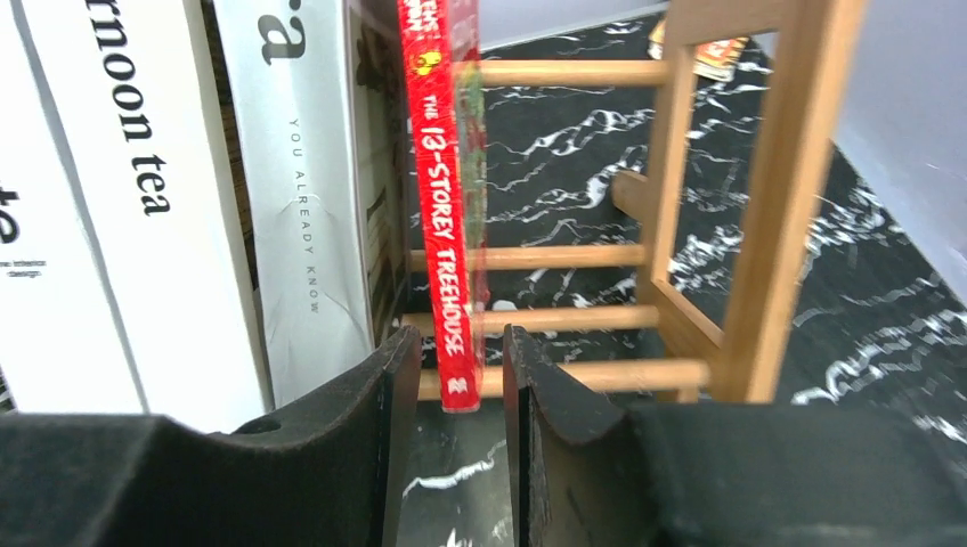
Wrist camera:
[request] To give the red book at (448,238) more sideways clearance from the white book at (122,50), which way should the red book at (448,238) be slid in the image, right or left?
[reply] Right.
[request] Suppose the white book at (122,50) gets carried past the red book at (448,238) to its far side. Would it go left or right across the image?
[reply] Right.
